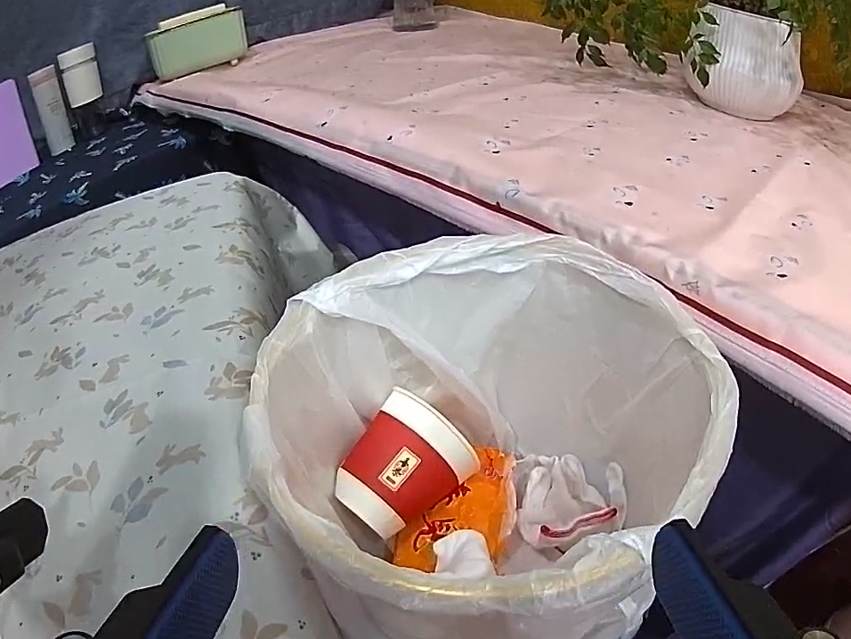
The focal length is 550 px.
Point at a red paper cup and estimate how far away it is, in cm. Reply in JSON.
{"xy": [403, 463], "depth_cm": 36.0}
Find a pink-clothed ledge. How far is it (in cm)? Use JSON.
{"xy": [709, 184], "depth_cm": 39.2}
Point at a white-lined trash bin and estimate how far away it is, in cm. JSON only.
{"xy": [584, 354], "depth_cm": 37.7}
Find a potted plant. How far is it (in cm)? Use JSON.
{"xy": [745, 59], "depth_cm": 48.2}
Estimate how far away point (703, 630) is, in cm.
8.3
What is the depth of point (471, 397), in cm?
40.1
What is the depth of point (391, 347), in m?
0.365
